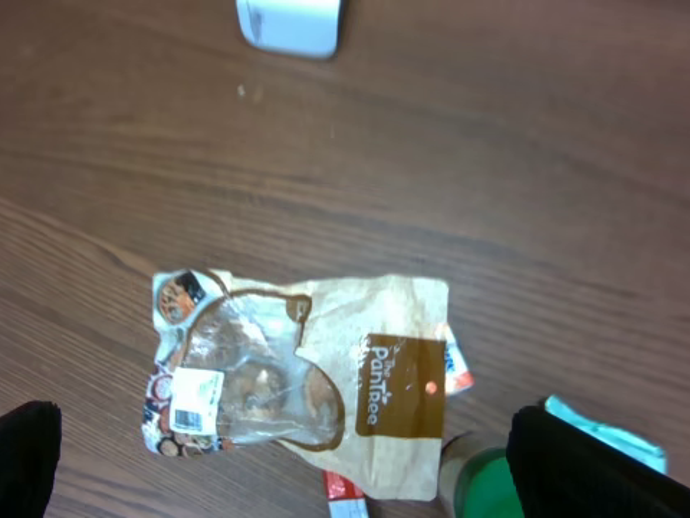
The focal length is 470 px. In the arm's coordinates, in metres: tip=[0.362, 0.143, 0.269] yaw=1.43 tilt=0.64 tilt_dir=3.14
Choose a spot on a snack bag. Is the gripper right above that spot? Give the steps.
Snack bag: at (299, 364)
Spot straight below the gripper: (324, 376)
Gap right in the image: about -0.018 m
Gap up in the image: about 0.008 m
Image right, in the arm's axes = (cos(yaw), sin(yaw)) = (cos(1.43), sin(1.43)) = (0.140, 0.990)
Image up, in the arm's axes = (-sin(yaw), cos(yaw)) = (-0.990, 0.140)
Move = gap right * image right + gap up * image up = -0.018 * (0.140, 0.990) + 0.008 * (-0.990, 0.140) = (-0.010, -0.017) m
Target = tip + move = (0.362, 0.143) + (-0.010, -0.017) = (0.352, 0.126) m
Distance to move = sqrt((-0.010)^2 + (-0.017)^2) = 0.01972 m
Lined up (within 0.02 m)? 0.01972 < 0.02, so yes
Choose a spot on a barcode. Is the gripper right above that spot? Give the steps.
Barcode: at (187, 419)
Spot straight below the gripper: (324, 376)
Gap right in the image: about -0.101 m
Gap up in the image: about -0.033 m
Image right, in the arm's axes = (cos(yaw), sin(yaw)) = (cos(1.43), sin(1.43)) = (0.140, 0.990)
Image up, in the arm's axes = (-sin(yaw), cos(yaw)) = (-0.990, 0.140)
Move = gap right * image right + gap up * image up = -0.101 * (0.140, 0.990) + (-0.033) * (-0.990, 0.140) = (0.019, -0.105) m
Target = tip + move = (0.362, 0.143) + (0.019, -0.105) = (0.381, 0.038) m
Distance to move = sqrt(0.019^2 + (-0.105)^2) = 0.107 m
Lined up (within 0.02 m)? 0.107 >= 0.02, so no
